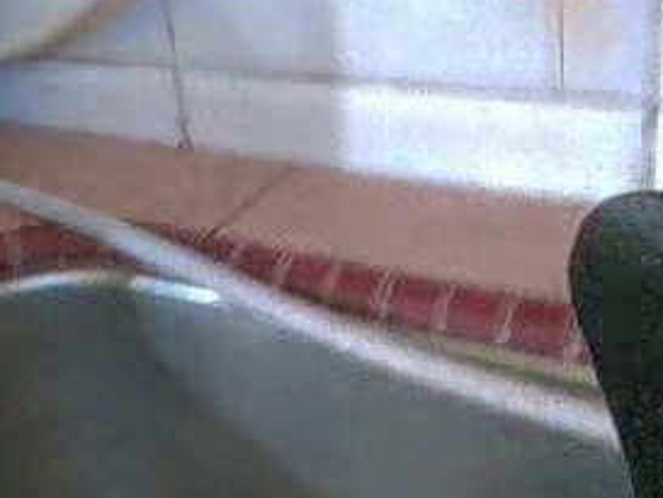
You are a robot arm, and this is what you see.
Pixel [550, 399] sits 28 centimetres from the camera.
The z-distance from the camera to pixel [176, 122] is 42 centimetres.
From where the picture was taken, pixel [219, 231] is about 35 centimetres away.
Between pixel [608, 290] and pixel [183, 219], the lens is nearest to pixel [608, 290].
